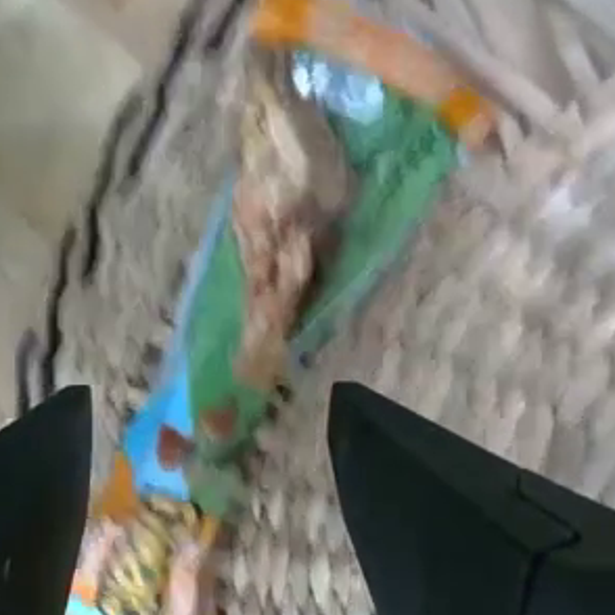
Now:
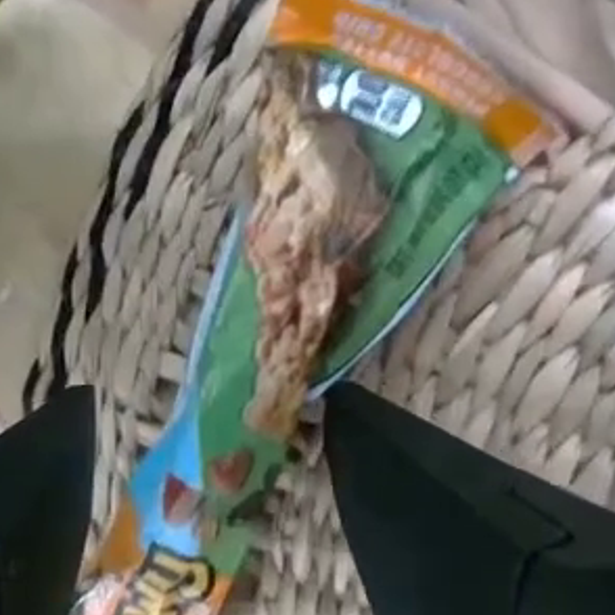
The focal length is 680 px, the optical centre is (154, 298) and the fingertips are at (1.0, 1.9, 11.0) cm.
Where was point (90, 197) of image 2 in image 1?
[89, 175]
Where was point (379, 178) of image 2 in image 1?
[348, 156]
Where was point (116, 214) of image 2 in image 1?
[112, 191]
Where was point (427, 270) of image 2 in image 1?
[392, 241]
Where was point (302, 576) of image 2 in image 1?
[277, 525]
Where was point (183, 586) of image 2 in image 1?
[174, 526]
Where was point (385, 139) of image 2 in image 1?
[352, 121]
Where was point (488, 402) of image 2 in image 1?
[446, 362]
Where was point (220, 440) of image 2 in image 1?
[208, 387]
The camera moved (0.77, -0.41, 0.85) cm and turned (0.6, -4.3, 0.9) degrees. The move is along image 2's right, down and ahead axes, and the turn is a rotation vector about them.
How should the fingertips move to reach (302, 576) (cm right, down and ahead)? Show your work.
Same point in image 1: (277, 525)
Lens distortion: small
With the camera's turn undone = (277, 525) rotated by (-0.6, 4.3, -0.9) degrees = (335, 534)
Parallax in y = 534 - 576 = -42 px
Pixels from centre = 534 - 298 = 236 px
Depth = (focal length * move down - pixels from centre * move ahead) / parallax = (680 * (-0.41) - 236 * 0.85) / (-42) = (-278.8 - 200.6) / (-42) = -479.4 / (-42) = 11.4 cm
Right of the camera = (x - centre x) * depth / focal length = (302 - 154) * 11.4 / 680 = 2.5 cm
Down from the camera = (y - centre y) * depth / focal length = (576 - 298) * 11.4 / 680 = 4.7 cm
From the fingertips = (right, down, depth) - fingertips = (2.5, 4.7, 11.4) - (1.0, 1.9, 11.0) = (1.5, 2.8, 0.4) cm
Between the fingers? no
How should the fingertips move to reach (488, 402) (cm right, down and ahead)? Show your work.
Same point in image 1: (446, 362)
Lens distortion: small
With the camera's turn undone = (446, 362) rotated by (-0.6, 4.3, -0.9) degrees = (510, 366)
Parallax in y = 366 - 402 = -36 px
Pixels from centre = 366 - 298 = 68 px
Depth = (focal length * move down - pixels from centre * move ahead) / parallax = (680 * (-0.41) - 68 * 0.85) / (-36) = (-278.8 - 57.8) / (-36) = -336.6 / (-36) = 9.4 cm
Right of the camera = (x - centre x) * depth / focal length = (488 - 154) * 9.4 / 680 = 4.6 cm
Down from the camera = (y - centre y) * depth / focal length = (402 - 298) * 9.4 / 680 = 1.4 cm
From the fingertips = (right, down, depth) - fingertips = (4.6, 1.4, 9.4) - (1.0, 1.9, 11.0) = (3.6, -0.5, -1.6) cm
Between the fingers? maybe
